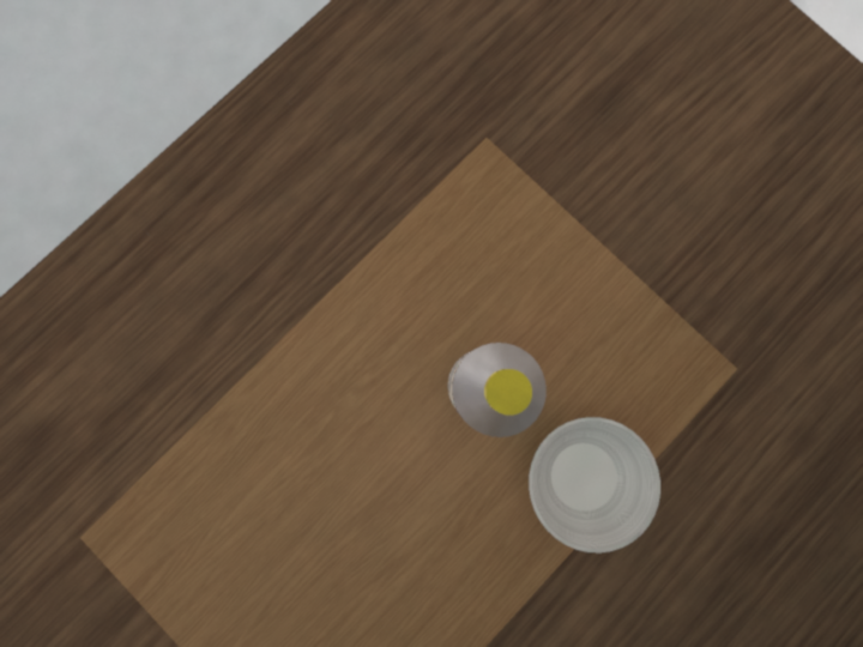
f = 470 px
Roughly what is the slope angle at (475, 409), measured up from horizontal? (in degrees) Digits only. 53
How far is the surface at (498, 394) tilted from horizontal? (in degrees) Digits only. 0
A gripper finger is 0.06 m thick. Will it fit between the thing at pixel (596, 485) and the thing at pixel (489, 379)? No.
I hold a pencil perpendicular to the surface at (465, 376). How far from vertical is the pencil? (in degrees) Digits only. 53
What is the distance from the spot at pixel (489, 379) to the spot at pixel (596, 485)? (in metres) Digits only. 0.21
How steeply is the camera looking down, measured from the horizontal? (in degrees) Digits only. 84
